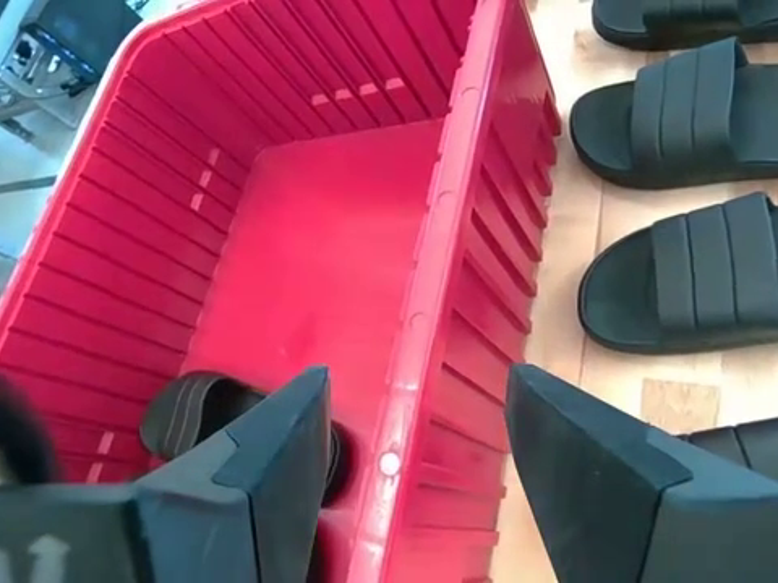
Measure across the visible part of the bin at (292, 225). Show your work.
True span ≈ 44.9 cm
Edges: (38, 230), (529, 307)
Apparent span = √((529 − 38)² + (307 − 230)²) = 497 px
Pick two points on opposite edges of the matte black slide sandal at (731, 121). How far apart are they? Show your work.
True span ≈ 10.1 cm
Edges: (724, 41), (736, 178)
Apparent span = √((736 − 724)² + (178 − 41)²) = 138 px
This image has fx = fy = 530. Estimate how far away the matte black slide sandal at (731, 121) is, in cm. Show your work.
Depth = focal length × true span / apparent span = 530 × 10.1 / 138 = 38.8 cm
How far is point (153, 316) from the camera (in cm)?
57.7
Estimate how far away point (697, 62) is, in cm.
38.8
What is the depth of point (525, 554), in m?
0.37
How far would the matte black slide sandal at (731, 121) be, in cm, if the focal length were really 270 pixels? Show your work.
Depth = focal length × true span / apparent span = 270 × 10.1 / 138 = 19.8 cm
